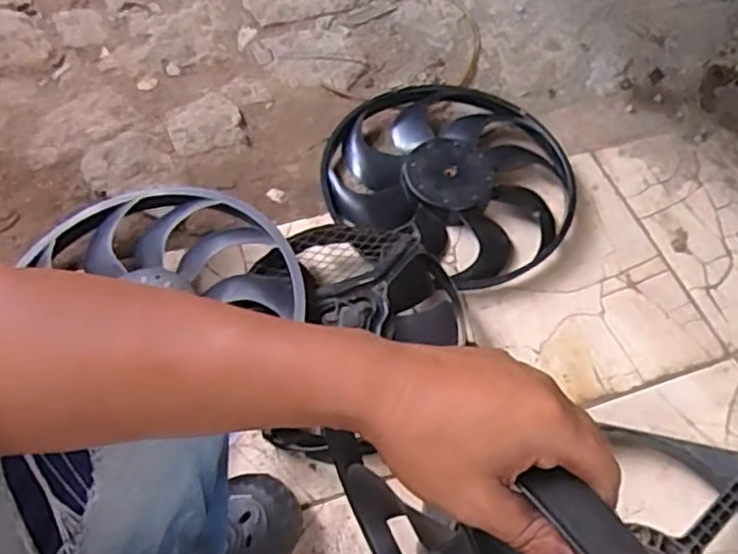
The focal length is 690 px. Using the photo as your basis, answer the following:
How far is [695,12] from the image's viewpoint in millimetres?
1325

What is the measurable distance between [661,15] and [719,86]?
0.201m

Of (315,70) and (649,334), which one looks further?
(315,70)

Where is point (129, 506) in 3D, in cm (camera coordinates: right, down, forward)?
(-12.4, 11.9, 35.4)

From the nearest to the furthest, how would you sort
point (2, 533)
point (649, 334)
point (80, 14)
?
point (2, 533), point (649, 334), point (80, 14)

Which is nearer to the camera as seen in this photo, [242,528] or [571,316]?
[242,528]

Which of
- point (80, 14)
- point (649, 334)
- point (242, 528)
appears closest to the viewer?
point (242, 528)

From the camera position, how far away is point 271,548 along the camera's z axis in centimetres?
71.3

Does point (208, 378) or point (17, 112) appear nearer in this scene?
point (208, 378)

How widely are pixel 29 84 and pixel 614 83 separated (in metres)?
0.957

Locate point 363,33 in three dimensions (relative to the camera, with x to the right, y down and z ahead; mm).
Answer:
(-9, -447, 1269)

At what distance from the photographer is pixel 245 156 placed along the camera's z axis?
105.4 centimetres

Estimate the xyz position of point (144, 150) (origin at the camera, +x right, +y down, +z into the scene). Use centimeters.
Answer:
(-32.8, -18.4, 101.1)

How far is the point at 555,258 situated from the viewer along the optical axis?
100.7 centimetres

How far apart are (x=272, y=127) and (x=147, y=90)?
0.688ft

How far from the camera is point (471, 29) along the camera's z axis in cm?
125.4

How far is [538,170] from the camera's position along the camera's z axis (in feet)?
3.527

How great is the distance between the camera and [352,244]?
0.913m

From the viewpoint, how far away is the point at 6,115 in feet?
3.362

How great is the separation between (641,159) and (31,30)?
39.95 inches

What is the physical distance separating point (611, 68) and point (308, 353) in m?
1.085

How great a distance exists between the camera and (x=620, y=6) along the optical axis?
4.211 ft

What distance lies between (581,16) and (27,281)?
1.249 m
